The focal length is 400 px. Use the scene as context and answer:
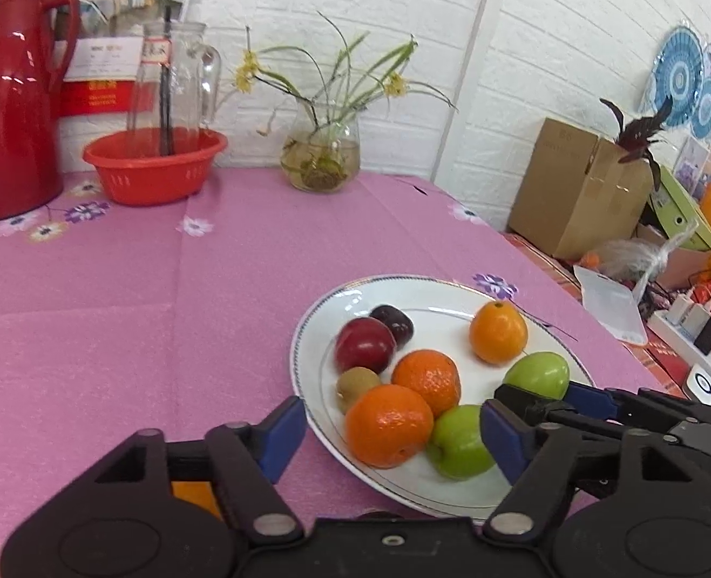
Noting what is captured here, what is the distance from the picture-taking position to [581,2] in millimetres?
541

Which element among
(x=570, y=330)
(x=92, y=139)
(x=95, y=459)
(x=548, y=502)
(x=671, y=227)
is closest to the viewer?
(x=548, y=502)

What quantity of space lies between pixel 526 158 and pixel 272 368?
27.48 inches

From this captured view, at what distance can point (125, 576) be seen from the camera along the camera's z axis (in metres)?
0.041

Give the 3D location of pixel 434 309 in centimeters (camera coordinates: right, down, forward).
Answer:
(6.0, 1.5, 30.5)

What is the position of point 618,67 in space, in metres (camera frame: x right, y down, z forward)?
(0.563, -0.507, 0.648)

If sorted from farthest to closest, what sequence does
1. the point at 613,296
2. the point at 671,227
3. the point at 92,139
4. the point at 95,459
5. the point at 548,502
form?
the point at 671,227, the point at 613,296, the point at 92,139, the point at 95,459, the point at 548,502

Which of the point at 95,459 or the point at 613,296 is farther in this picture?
the point at 613,296

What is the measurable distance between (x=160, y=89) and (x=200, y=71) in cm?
5.3

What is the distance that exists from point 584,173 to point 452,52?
0.313 meters

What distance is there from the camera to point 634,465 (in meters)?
0.065

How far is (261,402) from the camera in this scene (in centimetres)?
22.3

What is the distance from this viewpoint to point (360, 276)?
0.360 meters

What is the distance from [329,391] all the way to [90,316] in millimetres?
189

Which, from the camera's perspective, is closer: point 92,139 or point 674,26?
point 92,139

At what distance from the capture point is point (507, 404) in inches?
8.27

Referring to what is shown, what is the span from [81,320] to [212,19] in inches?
16.86

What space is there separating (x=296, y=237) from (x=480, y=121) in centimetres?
45.4

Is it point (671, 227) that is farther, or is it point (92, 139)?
point (671, 227)

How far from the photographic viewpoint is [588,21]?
1.867 ft

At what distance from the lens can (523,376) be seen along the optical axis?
213 mm

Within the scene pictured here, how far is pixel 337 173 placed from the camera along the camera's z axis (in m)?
0.511

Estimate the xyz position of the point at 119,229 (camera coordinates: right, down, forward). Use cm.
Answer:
(-24.5, -6.3, 36.1)
